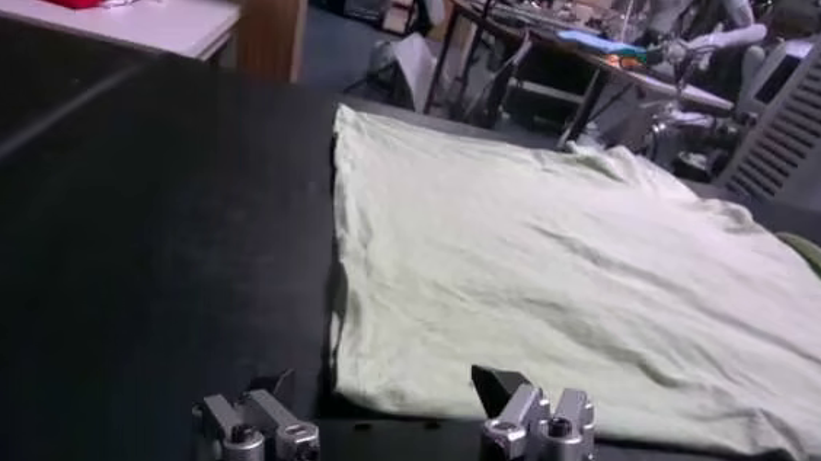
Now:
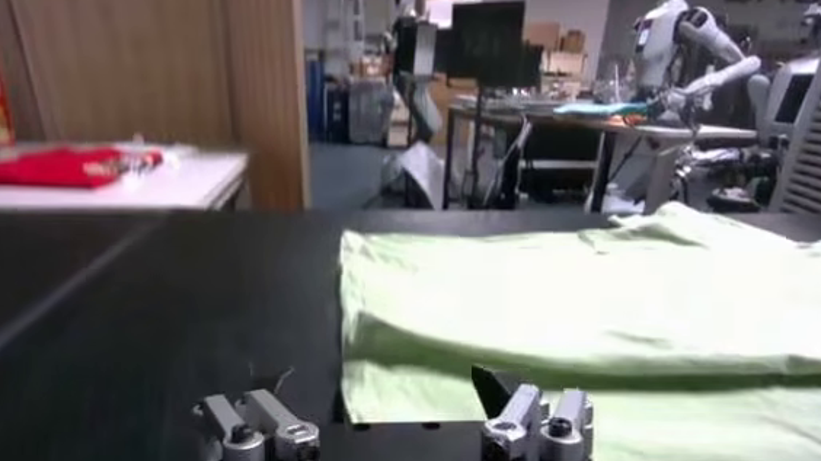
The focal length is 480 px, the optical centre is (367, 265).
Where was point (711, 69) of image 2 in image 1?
[720, 27]
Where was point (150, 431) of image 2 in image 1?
[152, 249]
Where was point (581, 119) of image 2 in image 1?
[580, 51]
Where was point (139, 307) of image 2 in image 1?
[135, 143]
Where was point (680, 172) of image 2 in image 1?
[655, 127]
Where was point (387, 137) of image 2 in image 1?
[385, 18]
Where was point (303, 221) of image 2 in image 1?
[294, 94]
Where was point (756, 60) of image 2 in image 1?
[763, 29]
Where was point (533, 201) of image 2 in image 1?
[514, 124]
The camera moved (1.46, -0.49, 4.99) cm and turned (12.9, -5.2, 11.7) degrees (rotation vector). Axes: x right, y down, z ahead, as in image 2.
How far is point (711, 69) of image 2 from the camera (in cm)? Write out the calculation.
Same point in image 1: (720, 27)
Lens distortion: small
With the camera's turn undone = (720, 27) rotated by (-12.9, 5.2, -11.7) degrees = (707, 72)
Parallax in x = 707 − 711 = -4 px, too small to triangulate
Depth ≈ 249.5 cm
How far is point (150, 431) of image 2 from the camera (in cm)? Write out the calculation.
Same point in image 1: (152, 249)
Lens distortion: small
With the camera's turn undone = (152, 249) rotated by (-12.9, 5.2, -11.7) degrees = (209, 396)
Parallax in x = 209 − 150 = 59 px
Pixels from centre = 209 − 367 = -158 px
Depth = (focal length × move right − pixels from centre × move ahead) ÷ parallax = (480 × 1.46 − (-158) × 4.99) ÷ 59 = (700.8 − (-788.42)) ÷ 59 = 1489.22 ÷ 59 = 25.2 cm
